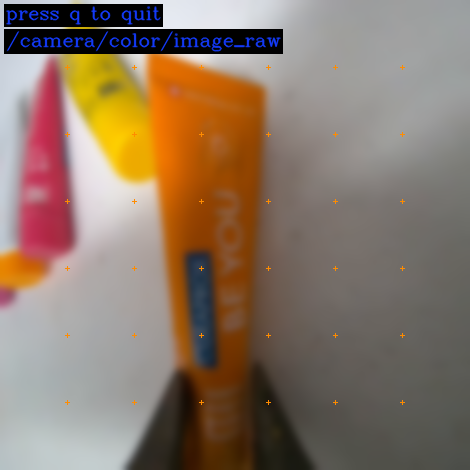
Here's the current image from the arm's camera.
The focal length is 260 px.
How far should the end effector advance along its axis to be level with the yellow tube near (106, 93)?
73 mm.
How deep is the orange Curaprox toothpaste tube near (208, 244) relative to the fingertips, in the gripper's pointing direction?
8 mm.
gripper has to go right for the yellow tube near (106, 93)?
No.
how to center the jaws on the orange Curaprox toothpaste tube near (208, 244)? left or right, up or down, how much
Left: 2 mm, up: 48 mm.
